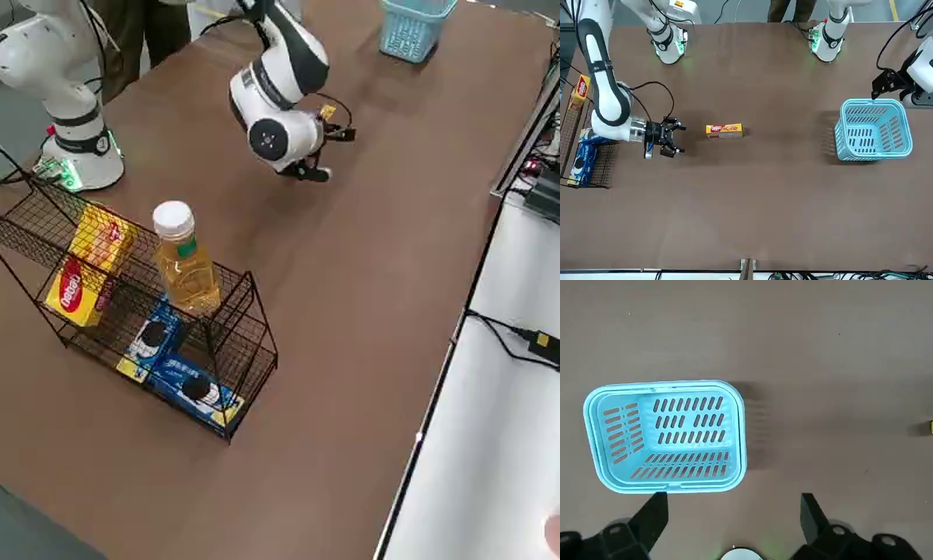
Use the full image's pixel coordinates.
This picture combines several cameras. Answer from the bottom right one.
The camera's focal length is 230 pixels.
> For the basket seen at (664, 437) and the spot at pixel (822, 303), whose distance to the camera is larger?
It would be the basket seen at (664, 437).
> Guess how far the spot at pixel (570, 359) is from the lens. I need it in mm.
Around 603 millimeters.
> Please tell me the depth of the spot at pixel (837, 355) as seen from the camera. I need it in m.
The depth is 0.584 meters.
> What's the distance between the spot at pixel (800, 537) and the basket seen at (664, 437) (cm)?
Around 52.5 centimeters, point to point.
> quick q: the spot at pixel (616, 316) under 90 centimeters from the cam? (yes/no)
Yes.
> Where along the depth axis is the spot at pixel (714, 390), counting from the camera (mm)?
440 millimeters from the camera.
